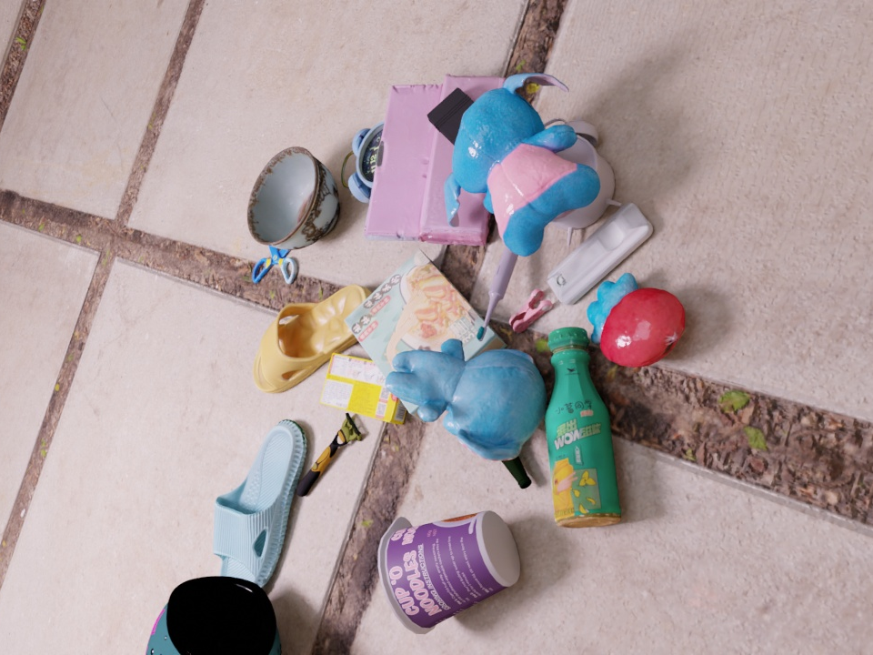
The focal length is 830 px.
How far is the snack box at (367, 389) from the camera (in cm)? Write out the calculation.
Edge pixels: (322, 387), (405, 408)
Physical size ≈ 11.7 cm
Size in pixels = √((405 - 322)² + (408 - 387)²) = 86 px
Depth = focal length × physical size / size in pixels = 830 × 11.7 / 86 = 112.9 cm
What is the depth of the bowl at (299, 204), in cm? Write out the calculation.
Edge pixels: (293, 147), (293, 250)
Physical size ≈ 15.9 cm
Size in pixels = 250 - 147 = 103 px
Depth = focal length × physical size / size in pixels = 830 × 15.9 / 103 = 128.1 cm
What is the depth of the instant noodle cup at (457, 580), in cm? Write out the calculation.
Edge pixels: (379, 572), (520, 572)
Physical size ≈ 15.8 cm
Size in pixels = 520 - 379 = 141 px
Depth = focal length × physical size / size in pixels = 830 × 15.8 / 141 = 93.0 cm
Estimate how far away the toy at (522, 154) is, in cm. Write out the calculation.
Edge pixels: (523, 73), (523, 257)
Physical size ≈ 20.9 cm
Size in pixels = 257 - 73 = 184 px
Depth = focal length × physical size / size in pixels = 830 × 20.9 / 184 = 94.3 cm
